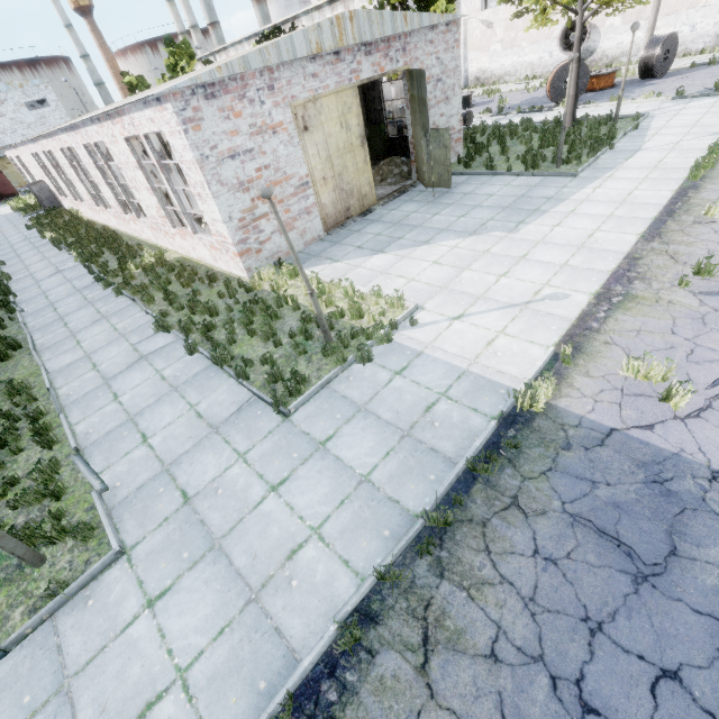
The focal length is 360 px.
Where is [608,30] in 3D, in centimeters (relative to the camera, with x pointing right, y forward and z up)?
(1822, 2633, 2407)

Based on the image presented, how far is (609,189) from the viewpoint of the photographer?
11.2 m

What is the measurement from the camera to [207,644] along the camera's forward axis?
413 cm

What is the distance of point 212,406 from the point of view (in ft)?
23.8

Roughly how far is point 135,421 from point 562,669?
25.7 feet

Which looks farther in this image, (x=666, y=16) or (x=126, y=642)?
(x=666, y=16)

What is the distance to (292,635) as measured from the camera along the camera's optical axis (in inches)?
158

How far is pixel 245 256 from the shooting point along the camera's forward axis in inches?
445

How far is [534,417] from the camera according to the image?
5.52 meters

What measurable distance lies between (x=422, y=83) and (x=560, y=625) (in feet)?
46.7

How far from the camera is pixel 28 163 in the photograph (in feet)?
101

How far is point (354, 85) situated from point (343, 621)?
47.4ft

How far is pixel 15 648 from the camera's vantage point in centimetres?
453

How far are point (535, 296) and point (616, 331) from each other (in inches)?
70.3

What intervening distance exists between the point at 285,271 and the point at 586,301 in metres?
7.79

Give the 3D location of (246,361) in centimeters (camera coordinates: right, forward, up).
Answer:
(-248, 791, -4)

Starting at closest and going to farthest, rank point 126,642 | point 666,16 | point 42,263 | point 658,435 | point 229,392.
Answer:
point 126,642 → point 658,435 → point 229,392 → point 42,263 → point 666,16

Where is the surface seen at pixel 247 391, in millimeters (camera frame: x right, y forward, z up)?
(-2260, 7270, -647)

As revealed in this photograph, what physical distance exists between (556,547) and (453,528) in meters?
1.16

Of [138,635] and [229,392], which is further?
[229,392]

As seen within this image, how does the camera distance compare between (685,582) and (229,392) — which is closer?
(685,582)

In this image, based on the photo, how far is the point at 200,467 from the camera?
20.1 ft

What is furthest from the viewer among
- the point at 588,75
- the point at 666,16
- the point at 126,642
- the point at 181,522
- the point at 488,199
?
the point at 666,16
